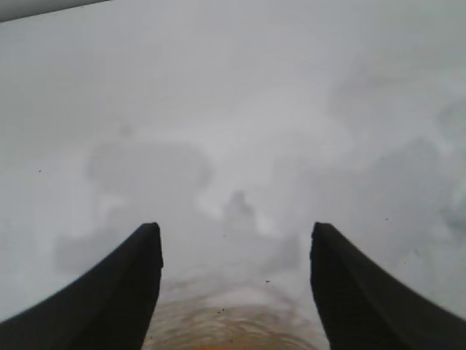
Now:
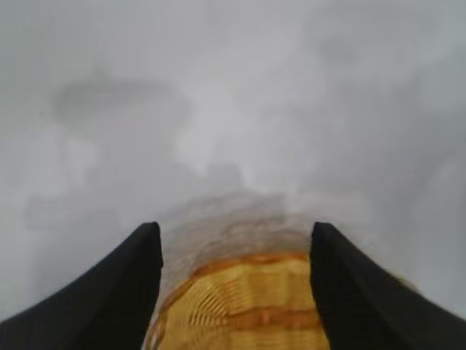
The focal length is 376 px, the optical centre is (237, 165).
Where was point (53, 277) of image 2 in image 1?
out of view
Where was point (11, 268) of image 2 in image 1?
out of view
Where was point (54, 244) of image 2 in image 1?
out of view
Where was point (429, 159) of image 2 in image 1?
out of view
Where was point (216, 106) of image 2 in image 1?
hidden
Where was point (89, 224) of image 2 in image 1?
out of view
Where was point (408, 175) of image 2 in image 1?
out of view
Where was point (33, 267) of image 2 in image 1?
out of view
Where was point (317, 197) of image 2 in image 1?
out of view
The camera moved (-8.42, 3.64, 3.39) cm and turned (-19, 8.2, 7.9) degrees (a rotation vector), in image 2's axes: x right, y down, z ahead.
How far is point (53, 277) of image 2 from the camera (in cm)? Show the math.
In image 1: out of view, so can't triangulate
Depth ≈ 24.8 cm
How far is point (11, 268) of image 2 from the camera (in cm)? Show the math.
In image 1: out of view, so can't triangulate
Depth ≈ 24.1 cm
